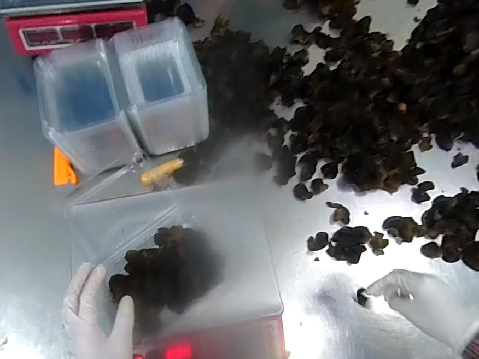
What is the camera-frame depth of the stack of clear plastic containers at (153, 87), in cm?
60.8
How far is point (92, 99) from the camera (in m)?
0.537
